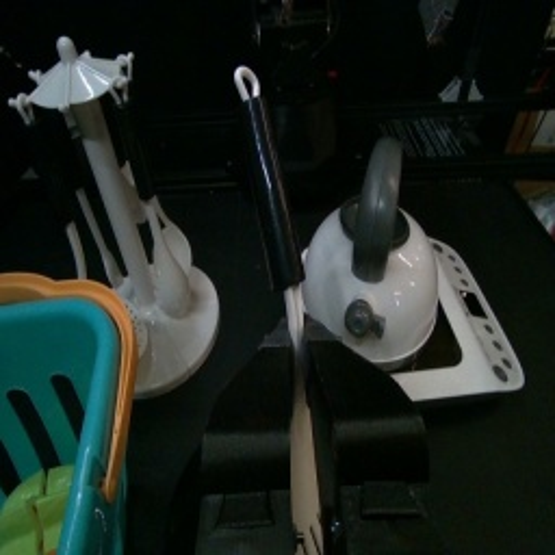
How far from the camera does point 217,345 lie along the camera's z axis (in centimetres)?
34.6

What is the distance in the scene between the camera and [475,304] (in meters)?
0.330

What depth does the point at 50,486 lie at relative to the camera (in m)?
0.224

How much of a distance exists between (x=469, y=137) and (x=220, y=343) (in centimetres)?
50.6

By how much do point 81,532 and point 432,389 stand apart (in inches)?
9.63

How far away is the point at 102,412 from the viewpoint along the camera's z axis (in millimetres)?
154

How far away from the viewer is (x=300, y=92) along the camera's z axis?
501 millimetres

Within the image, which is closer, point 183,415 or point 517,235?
point 183,415

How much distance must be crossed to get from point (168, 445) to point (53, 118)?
20.5 cm

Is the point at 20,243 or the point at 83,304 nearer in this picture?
the point at 83,304

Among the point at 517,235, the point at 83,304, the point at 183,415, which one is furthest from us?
the point at 517,235

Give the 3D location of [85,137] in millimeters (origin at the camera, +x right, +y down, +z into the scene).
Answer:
(-133, -74, 232)

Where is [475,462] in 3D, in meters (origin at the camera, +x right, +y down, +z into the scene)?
(0.158, 0.110, 0.270)

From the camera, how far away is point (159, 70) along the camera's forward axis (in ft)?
1.959

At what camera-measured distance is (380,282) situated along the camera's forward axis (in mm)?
258

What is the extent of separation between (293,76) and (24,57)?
0.457 meters

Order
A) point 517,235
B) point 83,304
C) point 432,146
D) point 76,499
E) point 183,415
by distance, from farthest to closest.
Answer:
point 432,146, point 517,235, point 183,415, point 83,304, point 76,499

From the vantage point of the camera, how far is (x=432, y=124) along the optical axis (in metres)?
0.603

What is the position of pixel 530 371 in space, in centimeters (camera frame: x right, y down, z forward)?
(23.6, 6.4, 31.5)

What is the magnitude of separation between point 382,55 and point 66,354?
0.624 m

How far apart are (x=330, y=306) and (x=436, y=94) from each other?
53.9 centimetres

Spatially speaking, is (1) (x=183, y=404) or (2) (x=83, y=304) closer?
(2) (x=83, y=304)

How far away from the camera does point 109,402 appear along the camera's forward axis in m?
0.159
